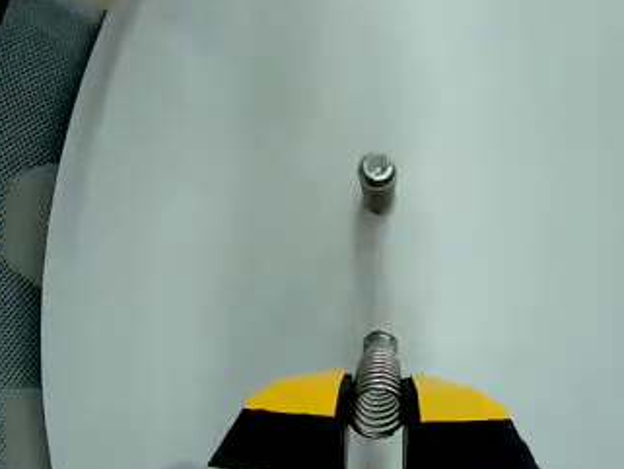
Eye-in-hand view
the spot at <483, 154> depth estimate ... 8.0 inches
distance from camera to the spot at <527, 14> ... 8.2 inches
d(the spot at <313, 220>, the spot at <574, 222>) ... 5.6 inches
